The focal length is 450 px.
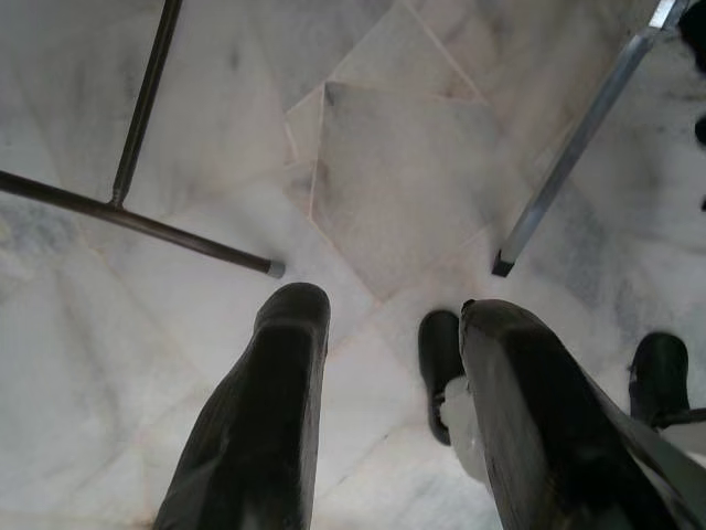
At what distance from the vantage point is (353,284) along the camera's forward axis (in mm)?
680

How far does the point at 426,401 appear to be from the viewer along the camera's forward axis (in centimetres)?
67.3

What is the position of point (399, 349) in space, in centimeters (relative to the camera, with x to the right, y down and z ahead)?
(6.6, 12.2, 67.5)

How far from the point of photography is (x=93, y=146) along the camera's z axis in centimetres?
70.8

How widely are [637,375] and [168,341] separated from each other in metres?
0.708

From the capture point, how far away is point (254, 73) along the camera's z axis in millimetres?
692

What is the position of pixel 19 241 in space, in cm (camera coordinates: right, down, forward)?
(-54.2, -4.4, 72.0)

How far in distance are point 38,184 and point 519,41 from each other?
67.2cm

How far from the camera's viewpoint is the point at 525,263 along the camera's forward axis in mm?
663

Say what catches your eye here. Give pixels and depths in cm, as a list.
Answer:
- pale tiled floor (396, 167): 67.6 cm

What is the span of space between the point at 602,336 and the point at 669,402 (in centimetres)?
11.6

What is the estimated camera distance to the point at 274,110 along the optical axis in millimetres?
689

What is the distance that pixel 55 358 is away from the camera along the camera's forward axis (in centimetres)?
71.9

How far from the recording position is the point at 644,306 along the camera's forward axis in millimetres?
655

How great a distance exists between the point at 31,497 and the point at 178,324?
1.233 feet
